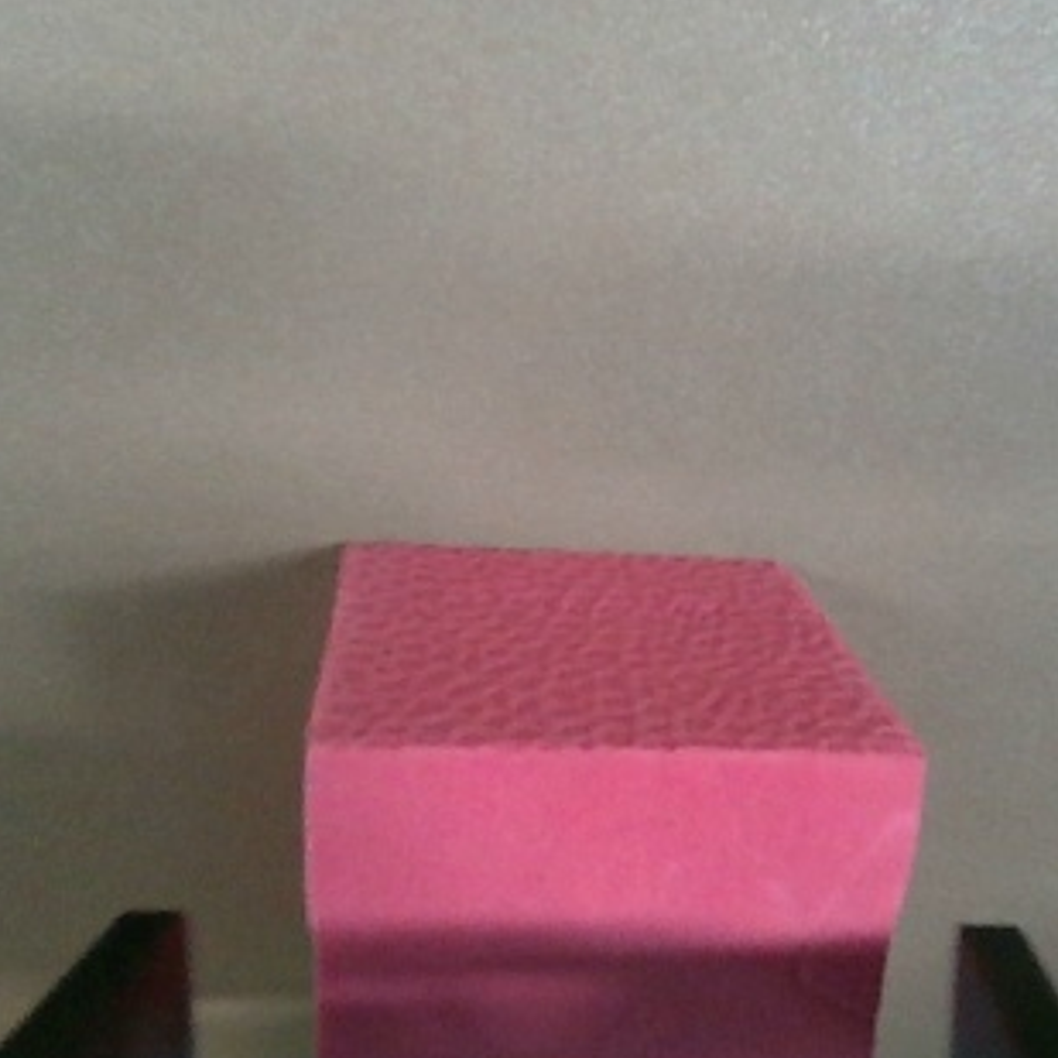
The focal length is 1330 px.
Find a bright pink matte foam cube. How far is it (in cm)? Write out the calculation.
Location: (614, 789)
Endpoints: (311, 910), (893, 928)
Apparent size = √((893 − 311)² + (928 − 910)²) = 582 px
True size ≈ 5.5 cm
Distance = focal length × true size ÷ apparent size = 1330 × 5.5 ÷ 582 = 12.6 cm
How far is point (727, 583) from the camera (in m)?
0.171
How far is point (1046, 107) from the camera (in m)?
0.172
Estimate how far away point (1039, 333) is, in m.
0.180
